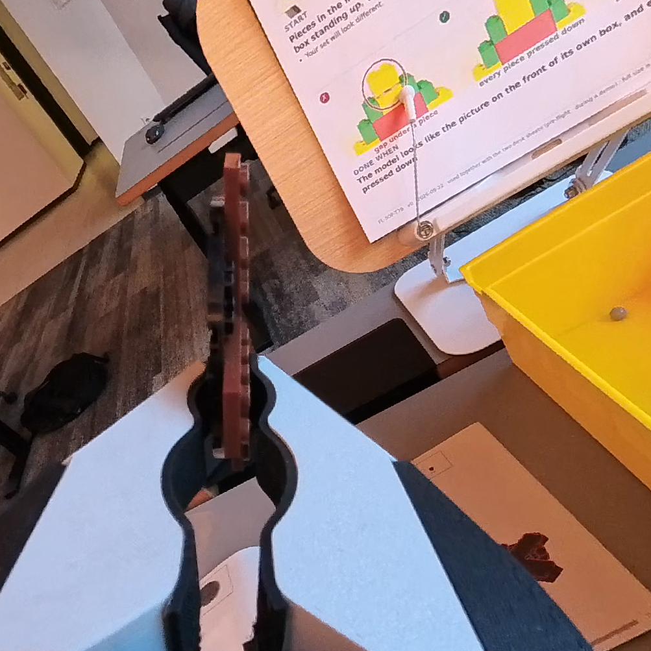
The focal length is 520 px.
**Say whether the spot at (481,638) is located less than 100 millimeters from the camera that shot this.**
Yep.

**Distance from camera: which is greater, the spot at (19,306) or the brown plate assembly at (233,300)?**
The spot at (19,306).

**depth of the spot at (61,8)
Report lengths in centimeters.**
380.6 centimeters.

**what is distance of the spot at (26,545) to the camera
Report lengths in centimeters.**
6.8 centimeters.

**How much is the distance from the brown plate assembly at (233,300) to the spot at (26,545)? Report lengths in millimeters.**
62 millimeters.

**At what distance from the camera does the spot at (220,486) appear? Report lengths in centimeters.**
50.4 centimeters.

